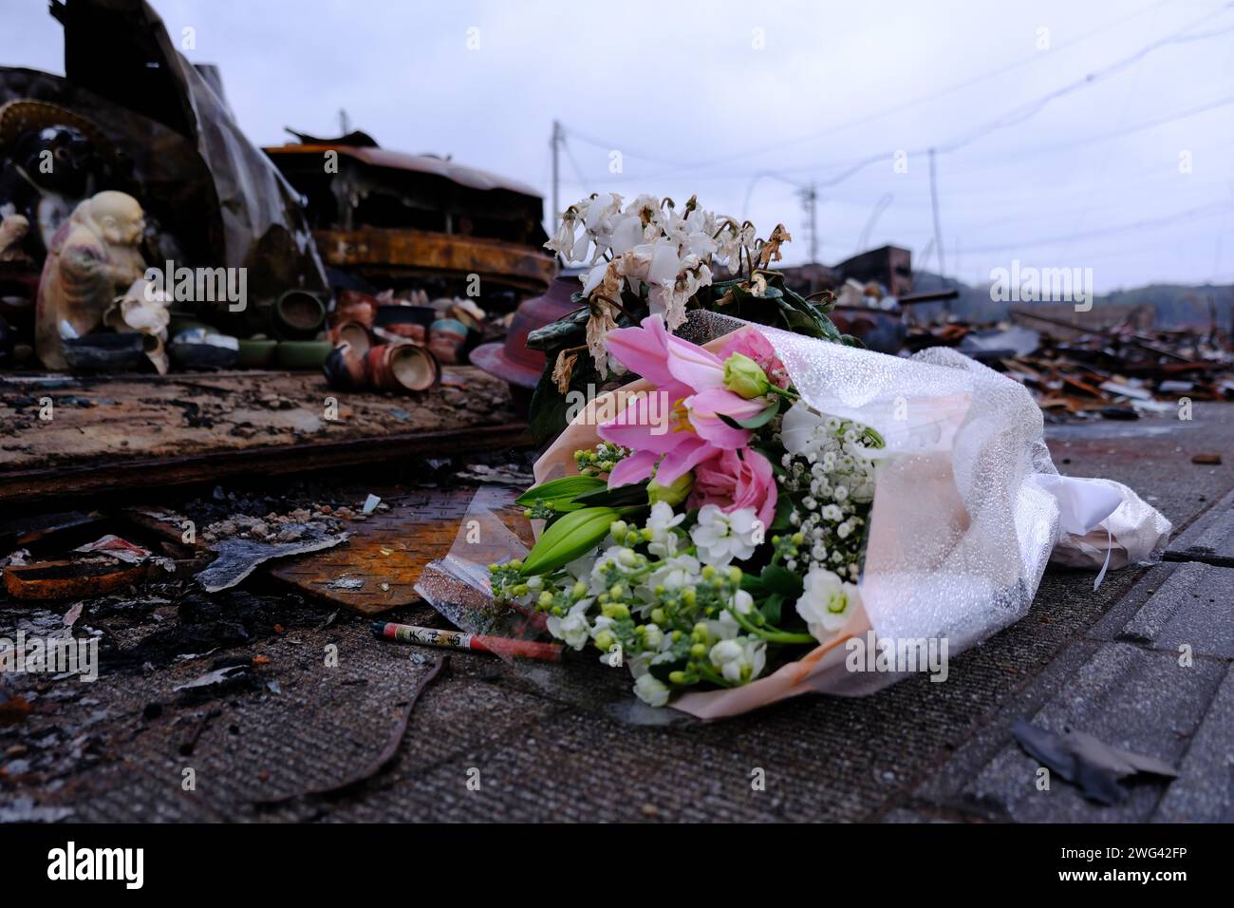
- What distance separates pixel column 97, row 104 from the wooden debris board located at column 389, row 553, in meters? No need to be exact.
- About 1.36 meters, straight-line.
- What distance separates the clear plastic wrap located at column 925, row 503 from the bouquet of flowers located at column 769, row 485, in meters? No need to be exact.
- About 0.10 meters, straight-line.
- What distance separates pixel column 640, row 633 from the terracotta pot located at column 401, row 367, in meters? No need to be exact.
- About 1.03 meters, straight-line.
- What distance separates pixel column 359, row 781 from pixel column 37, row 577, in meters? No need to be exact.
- About 0.45 meters, straight-line.
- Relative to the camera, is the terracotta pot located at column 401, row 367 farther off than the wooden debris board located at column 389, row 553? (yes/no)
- yes
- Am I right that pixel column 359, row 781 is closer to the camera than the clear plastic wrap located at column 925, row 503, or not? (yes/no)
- yes
